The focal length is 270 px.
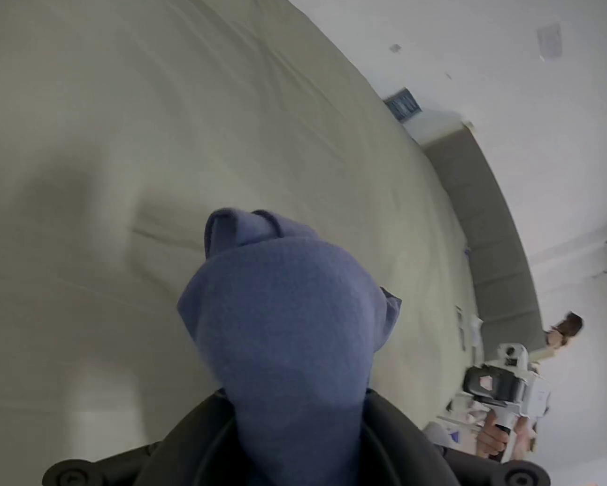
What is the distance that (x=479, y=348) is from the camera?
872 millimetres

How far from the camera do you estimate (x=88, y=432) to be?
0.269ft

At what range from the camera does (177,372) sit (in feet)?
0.436

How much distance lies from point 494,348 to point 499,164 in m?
1.328

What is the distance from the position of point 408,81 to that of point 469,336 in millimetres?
1102

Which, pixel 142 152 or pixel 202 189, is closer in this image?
pixel 142 152

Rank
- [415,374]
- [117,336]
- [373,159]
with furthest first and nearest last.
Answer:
[373,159]
[415,374]
[117,336]

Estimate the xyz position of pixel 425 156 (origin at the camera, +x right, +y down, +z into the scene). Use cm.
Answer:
(67.0, -48.7, 134.0)

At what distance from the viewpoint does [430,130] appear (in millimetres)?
1305

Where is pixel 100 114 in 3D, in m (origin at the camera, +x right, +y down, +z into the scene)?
(-0.140, -0.093, 0.138)

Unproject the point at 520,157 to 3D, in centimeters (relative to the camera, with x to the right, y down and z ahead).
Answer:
(152.6, -63.1, 142.3)

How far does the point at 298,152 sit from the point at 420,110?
1201 mm

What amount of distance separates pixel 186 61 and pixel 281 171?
156 mm

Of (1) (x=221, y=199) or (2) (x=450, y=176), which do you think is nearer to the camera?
(1) (x=221, y=199)

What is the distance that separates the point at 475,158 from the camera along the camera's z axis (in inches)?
45.66

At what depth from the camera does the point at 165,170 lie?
0.556ft

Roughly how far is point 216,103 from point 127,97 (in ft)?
0.298

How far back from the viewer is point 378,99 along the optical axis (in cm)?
100.1

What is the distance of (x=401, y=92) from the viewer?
43.08 inches

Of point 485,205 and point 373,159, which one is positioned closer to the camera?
point 373,159

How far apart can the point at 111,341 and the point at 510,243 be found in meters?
1.307

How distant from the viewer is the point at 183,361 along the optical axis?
138mm

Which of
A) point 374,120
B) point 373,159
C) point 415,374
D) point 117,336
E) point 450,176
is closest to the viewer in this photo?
point 117,336
